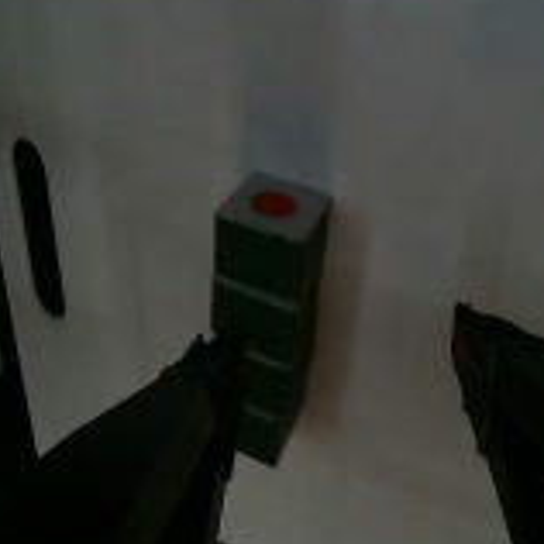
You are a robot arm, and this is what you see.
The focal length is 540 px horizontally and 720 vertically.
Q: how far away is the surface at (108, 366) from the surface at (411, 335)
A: about 209 millimetres
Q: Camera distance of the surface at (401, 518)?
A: about 303 millimetres
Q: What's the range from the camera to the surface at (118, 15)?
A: about 275 millimetres
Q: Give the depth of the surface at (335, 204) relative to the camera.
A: about 255 millimetres
